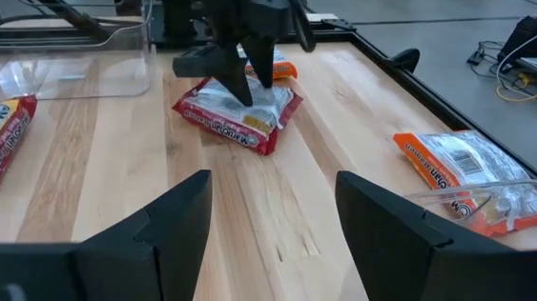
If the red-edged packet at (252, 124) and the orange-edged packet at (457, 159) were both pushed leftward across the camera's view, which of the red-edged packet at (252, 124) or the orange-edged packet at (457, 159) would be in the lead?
The red-edged packet
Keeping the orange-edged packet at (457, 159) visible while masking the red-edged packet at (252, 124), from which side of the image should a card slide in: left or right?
Left
